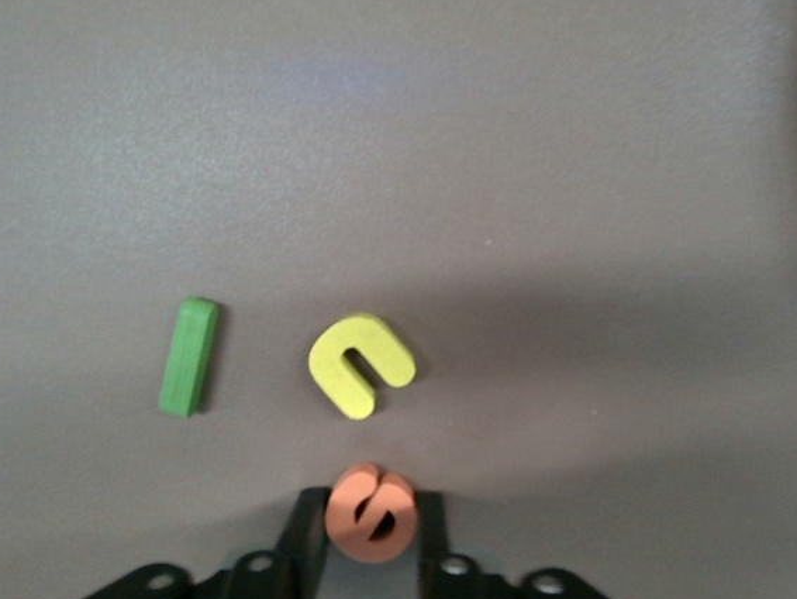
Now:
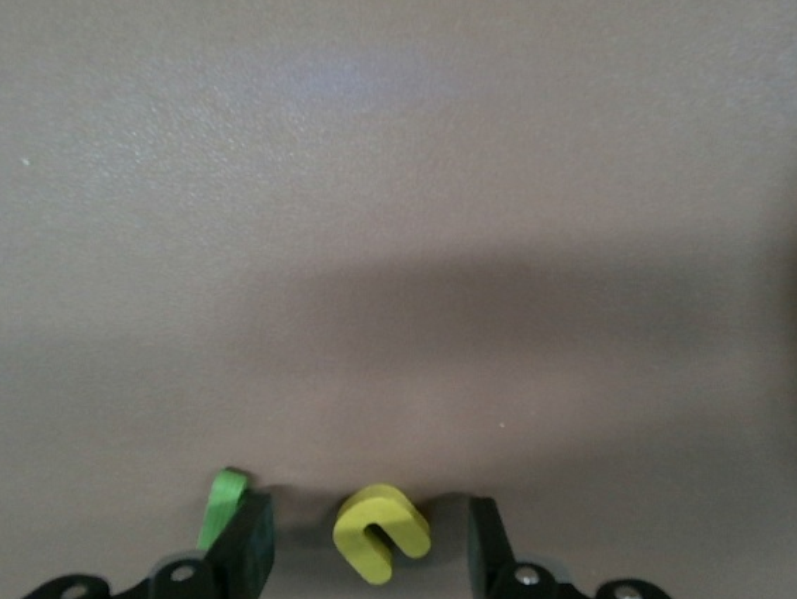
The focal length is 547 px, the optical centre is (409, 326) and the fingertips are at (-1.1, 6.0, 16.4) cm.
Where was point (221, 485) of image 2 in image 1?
[187, 310]
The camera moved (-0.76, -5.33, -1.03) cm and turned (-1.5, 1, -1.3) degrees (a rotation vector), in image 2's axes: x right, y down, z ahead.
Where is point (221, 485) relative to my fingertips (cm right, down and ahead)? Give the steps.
Same point in image 1: (187, 310)
Lens distortion: small
Corrected for the turn = (187, 310) rotated by (1.5, -1, 1.3) degrees = (176, 290)
Disparity in y = 290 - 485 = -195 px
Pixels from centre = 290 - 326 = -36 px
Depth = (focal length * move down - pixels from centre * move ahead) / disparity = (547 * (-5.33) - (-36) * (-1.03)) / (-195) = (-2915.51 - 37.08) / (-195) = -2952.59 / (-195) = 15.1 cm
Right of the camera = (x - centre x) * depth / focal length = (221 - 409) * 15.1 / 547 = -5.2 cm
Down from the camera = (y - centre y) * depth / focal length = (485 - 326) * 15.1 / 547 = 4.4 cm
From the fingertips = (right, down, depth) - fingertips = (-5.2, 4.4, 15.1) - (-1.1, 6.0, 16.4) = (-4.1, -1.6, -1.3) cm
If I closed now, would that point be between the fingertips? maybe
